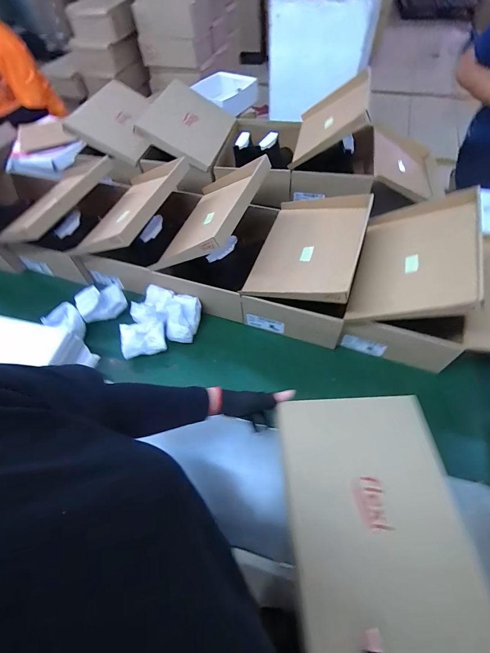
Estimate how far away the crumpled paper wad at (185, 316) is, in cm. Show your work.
Edges: (183, 294), (183, 343)
Real size ≈ 13.1 cm
Size in the image = 343 - 294 = 49 px
Focal length ≈ 320 px
Distance = focal length × real size / size in the image = 320 × 13.1 / 49 = 85.6 cm
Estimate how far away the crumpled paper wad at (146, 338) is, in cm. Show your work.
Edges: (120, 342), (165, 336)
Real size ≈ 11.4 cm
Size in the image = √((165 - 120)² + (342 - 336)²) = 45 px
Distance = focal length × real size / size in the image = 320 × 11.4 / 45 = 81.1 cm
